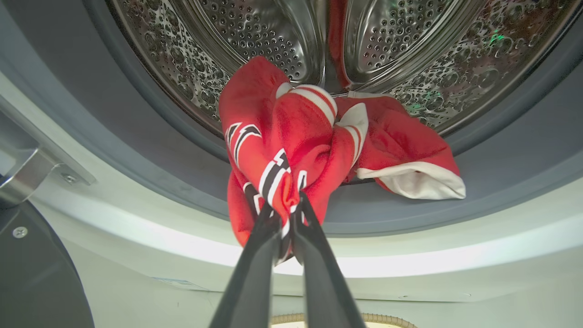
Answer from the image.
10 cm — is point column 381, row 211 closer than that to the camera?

No.

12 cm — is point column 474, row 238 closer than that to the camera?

No.

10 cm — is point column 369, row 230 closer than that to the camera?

No.

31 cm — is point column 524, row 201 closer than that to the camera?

Yes.

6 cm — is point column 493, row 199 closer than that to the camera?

No.

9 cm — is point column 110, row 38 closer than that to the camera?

No.

